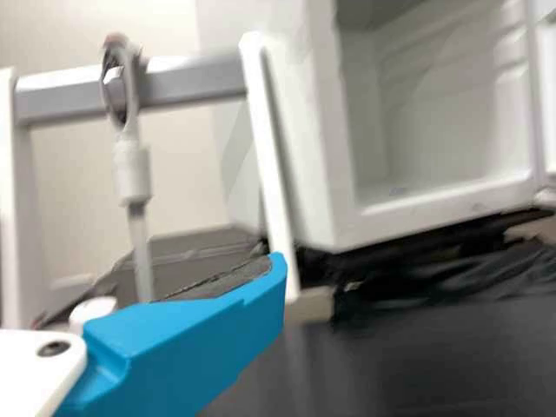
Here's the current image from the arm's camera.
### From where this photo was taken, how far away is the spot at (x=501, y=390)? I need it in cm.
22.6

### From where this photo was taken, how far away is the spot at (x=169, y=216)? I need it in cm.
105.4

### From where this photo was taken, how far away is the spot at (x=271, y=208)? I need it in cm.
40.3

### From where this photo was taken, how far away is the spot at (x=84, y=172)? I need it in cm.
102.5

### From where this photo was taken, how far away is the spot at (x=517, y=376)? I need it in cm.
23.6

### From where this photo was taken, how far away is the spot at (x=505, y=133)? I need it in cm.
49.3

